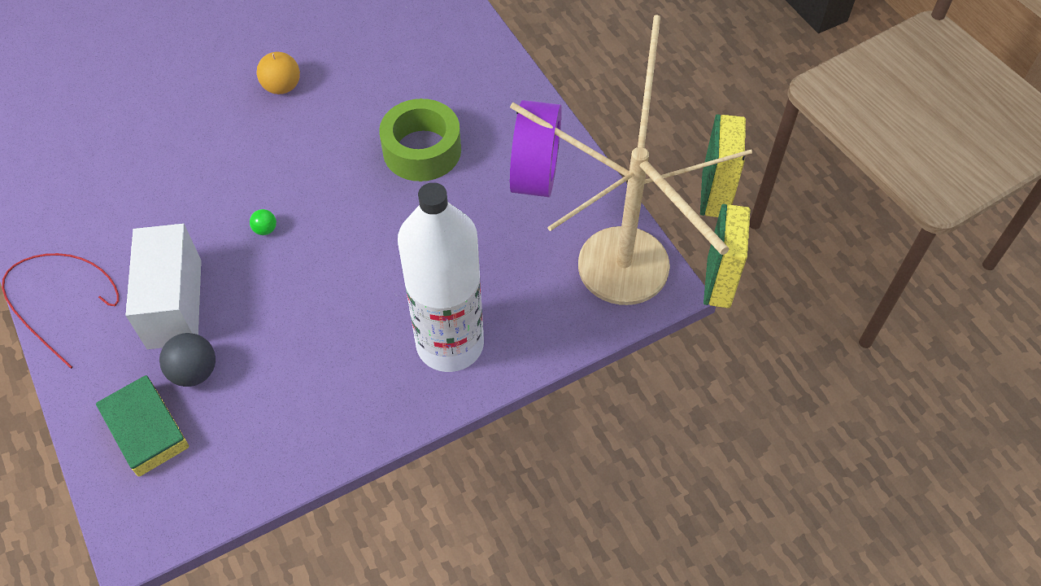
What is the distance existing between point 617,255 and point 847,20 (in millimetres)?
1750

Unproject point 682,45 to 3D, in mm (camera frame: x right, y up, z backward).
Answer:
(433, 661, -2753)

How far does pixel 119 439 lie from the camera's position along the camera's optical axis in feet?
4.03

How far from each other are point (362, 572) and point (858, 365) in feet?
3.72

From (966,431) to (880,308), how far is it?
1.041 ft

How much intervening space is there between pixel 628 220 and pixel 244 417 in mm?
536

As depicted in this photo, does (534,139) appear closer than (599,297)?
Yes

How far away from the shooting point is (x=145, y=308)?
126.0cm

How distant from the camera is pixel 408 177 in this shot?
1.47 meters

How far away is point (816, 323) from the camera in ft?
7.52

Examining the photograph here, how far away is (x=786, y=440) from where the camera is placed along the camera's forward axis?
2.14 m

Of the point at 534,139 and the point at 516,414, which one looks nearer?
the point at 534,139

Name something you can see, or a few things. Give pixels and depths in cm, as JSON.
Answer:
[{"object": "ball", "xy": [187, 360], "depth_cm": 125.0}, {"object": "bottle", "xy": [442, 281], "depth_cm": 113.2}]

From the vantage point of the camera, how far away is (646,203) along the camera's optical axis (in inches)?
97.28

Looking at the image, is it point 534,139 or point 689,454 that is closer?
point 534,139

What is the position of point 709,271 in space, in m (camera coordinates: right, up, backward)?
(0.216, 0.025, -1.177)

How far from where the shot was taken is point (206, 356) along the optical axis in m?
1.26

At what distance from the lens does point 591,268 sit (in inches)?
54.27
